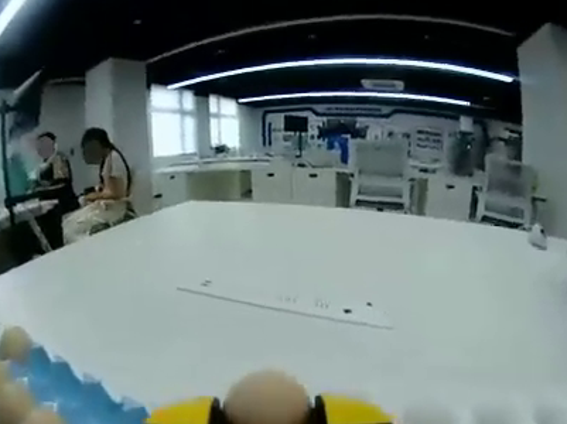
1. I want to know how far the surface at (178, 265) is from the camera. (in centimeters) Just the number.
47.7
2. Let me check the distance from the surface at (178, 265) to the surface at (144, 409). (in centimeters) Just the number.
34.3
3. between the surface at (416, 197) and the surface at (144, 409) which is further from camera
surface at (416, 197)
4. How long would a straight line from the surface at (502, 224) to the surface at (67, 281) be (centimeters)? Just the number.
263.3
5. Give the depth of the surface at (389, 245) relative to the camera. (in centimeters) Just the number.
56.7
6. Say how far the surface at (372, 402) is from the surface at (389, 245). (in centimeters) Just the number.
41.1
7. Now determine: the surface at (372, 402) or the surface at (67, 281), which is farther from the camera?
surface at (67, 281)
